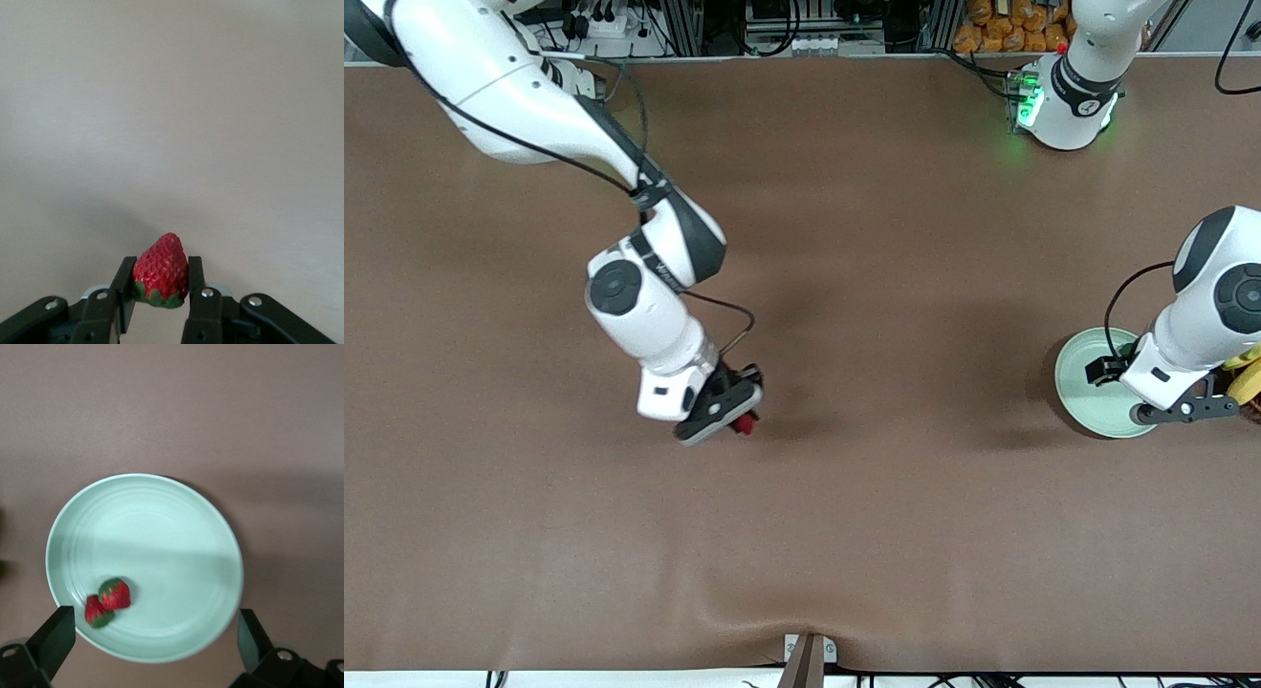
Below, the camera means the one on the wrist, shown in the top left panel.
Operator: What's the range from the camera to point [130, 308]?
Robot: 137 mm
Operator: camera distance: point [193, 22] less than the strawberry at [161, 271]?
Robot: no
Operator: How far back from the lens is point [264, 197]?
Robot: 237 mm
